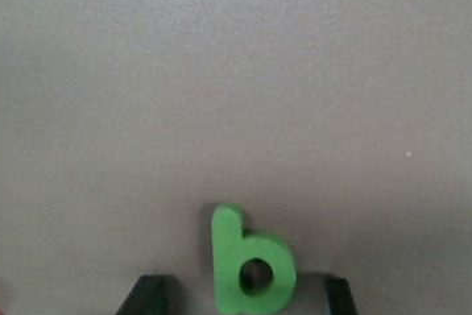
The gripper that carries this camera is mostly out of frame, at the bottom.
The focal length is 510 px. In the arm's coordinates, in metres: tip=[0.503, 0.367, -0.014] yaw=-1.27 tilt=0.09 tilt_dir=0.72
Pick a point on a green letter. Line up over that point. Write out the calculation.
Green letter: pixel (248, 266)
Going straight down, the gripper lands at: (246, 306)
Error right in the picture ≈ 0.001 m
Error up in the picture ≈ 0.014 m
Picture right, in the arm's axes = (cos(yaw), sin(yaw)) = (cos(-1.27), sin(-1.27)) = (0.296, -0.955)
Picture up, in the arm's axes = (-sin(yaw), cos(yaw)) = (0.955, 0.296)
Move = error right × picture right + error up × picture up = 0.001 × (0.296, -0.955) + 0.014 × (0.955, 0.296) = (0.014, 0.003) m
Target = tip + move = (0.503, 0.367) + (0.014, 0.003) = (0.517, 0.370) m
Length of the move = √(0.014² + 0.003²) = 0.014 m
Lined up already (within 0.02 m)? 0.014 < 0.02, so yes
